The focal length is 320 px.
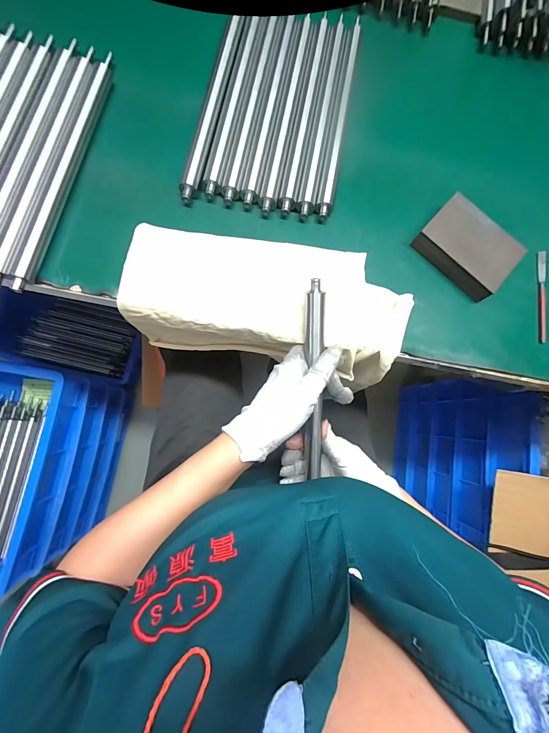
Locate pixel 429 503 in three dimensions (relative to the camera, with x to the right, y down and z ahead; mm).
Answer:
(412, 364, 849)

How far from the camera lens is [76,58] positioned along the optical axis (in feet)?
1.096

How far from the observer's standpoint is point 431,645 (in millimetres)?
151

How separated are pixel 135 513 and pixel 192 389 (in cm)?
18.6

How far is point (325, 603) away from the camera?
0.177 metres

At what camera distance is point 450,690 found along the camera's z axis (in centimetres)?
14.2

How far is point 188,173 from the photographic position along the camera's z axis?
325 mm

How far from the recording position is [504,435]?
0.625 m

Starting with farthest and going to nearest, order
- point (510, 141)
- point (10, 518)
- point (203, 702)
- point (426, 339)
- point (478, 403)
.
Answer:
point (478, 403)
point (10, 518)
point (510, 141)
point (426, 339)
point (203, 702)

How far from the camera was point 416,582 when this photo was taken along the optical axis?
0.187m

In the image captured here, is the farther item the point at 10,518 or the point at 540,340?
the point at 10,518

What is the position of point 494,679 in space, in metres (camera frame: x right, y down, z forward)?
(0.096, 0.137, 0.140)

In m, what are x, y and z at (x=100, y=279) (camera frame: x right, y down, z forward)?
(-0.166, -0.083, 0.306)

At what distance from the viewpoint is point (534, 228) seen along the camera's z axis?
386 millimetres

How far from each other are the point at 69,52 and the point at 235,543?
0.499 meters

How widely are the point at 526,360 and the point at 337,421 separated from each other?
25.5cm

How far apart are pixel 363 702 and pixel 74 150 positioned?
471 millimetres

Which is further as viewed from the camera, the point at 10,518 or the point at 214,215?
the point at 10,518

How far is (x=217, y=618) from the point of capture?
0.168 metres

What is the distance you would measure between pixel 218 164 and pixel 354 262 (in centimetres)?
17.4

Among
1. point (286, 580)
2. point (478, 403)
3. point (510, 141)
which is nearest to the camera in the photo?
point (286, 580)

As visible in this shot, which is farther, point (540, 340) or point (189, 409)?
point (189, 409)

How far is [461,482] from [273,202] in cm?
73.3
